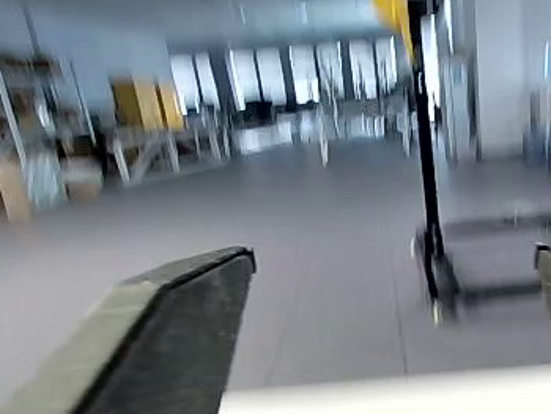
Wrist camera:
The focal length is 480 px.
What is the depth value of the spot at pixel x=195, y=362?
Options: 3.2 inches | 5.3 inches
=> 3.2 inches
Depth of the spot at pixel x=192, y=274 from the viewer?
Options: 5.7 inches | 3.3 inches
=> 3.3 inches
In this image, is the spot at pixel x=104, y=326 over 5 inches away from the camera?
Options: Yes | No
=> No
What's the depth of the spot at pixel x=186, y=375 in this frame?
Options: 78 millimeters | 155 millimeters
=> 78 millimeters
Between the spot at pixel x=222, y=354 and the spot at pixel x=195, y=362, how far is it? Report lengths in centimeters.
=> 1.0 centimeters.
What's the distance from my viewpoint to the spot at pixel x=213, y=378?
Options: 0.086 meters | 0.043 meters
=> 0.086 meters
